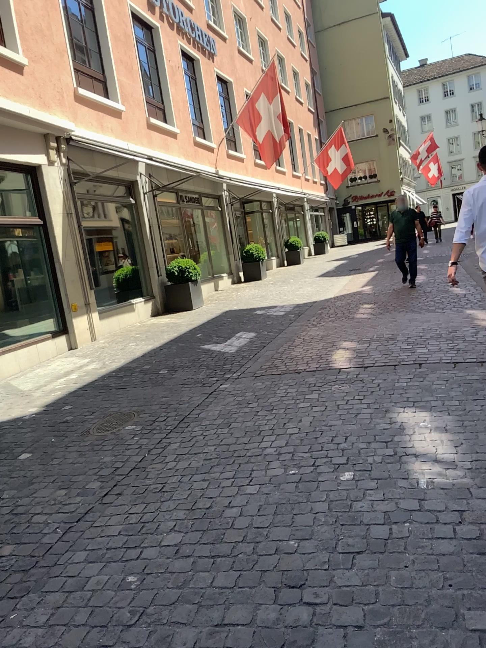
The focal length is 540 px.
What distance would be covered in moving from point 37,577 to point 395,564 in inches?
60.6

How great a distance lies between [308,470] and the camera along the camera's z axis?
2957mm

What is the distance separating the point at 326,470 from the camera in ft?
9.59

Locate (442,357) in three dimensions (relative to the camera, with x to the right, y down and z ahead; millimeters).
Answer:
(1804, 316, 4910)

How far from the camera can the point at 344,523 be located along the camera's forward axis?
93.2 inches

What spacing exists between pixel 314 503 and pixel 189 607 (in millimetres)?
821

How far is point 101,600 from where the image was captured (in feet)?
7.03

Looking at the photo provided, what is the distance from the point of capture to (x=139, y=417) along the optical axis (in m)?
4.47

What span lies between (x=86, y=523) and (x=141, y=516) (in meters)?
0.30

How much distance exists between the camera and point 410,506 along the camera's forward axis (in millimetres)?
2439

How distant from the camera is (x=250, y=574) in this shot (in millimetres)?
2119

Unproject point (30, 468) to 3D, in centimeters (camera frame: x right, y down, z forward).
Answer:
(-146, 100, 370)

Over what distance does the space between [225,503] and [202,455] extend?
2.40 ft

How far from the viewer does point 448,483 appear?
2.61 m

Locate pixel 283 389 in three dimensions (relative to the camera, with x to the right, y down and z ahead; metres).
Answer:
(0.34, 0.58, 4.63)

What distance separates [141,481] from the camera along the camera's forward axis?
322 centimetres
